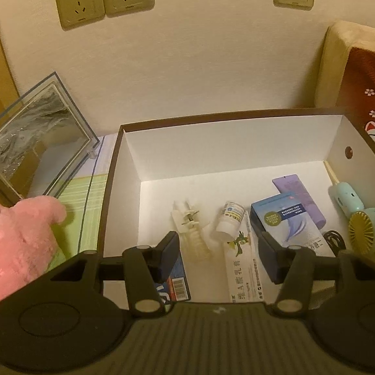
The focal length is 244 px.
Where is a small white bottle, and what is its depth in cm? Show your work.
Location: (230, 220)
Edge pixels: (222, 242), (236, 202)
Span in the image = sqrt((236 - 222)**2 + (242 - 202)**2) = 42 px
True span ~ 5.3 cm
Depth = focal length * true span / span in the image = 244 * 5.3 / 42 = 30.8 cm
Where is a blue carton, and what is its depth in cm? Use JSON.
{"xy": [286, 222], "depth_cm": 29.4}
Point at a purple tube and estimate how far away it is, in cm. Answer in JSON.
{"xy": [308, 203], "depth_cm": 33.1}
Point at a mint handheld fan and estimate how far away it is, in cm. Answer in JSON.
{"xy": [359, 215], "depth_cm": 28.8}
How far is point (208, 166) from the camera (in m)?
0.384
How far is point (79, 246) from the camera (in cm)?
30.6
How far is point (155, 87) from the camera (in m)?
0.431
